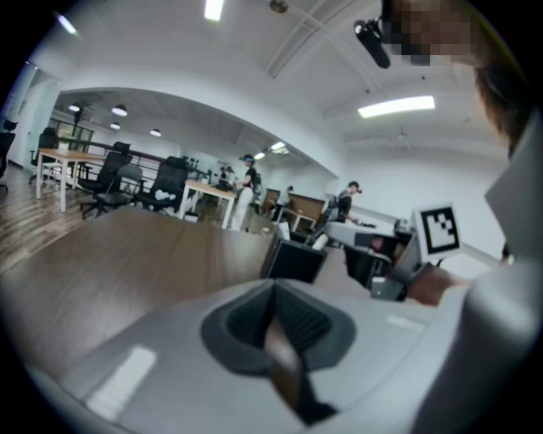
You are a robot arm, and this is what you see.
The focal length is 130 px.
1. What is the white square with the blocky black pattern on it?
A fiducial marker tag
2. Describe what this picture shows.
A fisheye view from a gripper looks over a brown wooden surface into a large white-walled room where people stand and work among desks and chairs.
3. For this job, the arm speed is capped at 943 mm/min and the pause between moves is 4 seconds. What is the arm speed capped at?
943 mm/min
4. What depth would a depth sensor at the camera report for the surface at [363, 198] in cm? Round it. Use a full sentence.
Looking through the camera, the surface at [363, 198] is about 273 centimetres away.
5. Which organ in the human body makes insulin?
The pancreas
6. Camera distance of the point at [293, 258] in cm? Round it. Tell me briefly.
The point at [293, 258] sits 20 centimetres from the camera.
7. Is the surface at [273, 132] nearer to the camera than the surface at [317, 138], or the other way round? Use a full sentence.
Comparing how far the surface at [317, 138] and the surface at [273, 132] are from the camera, the nearer is the surface at [273, 132].
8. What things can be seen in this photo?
Tables, office chairs, people, ceiling lights, a gripper, a black-and-white square marker
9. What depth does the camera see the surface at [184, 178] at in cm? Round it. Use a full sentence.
The distance from the camera to the surface at [184, 178] is 180 centimetres.
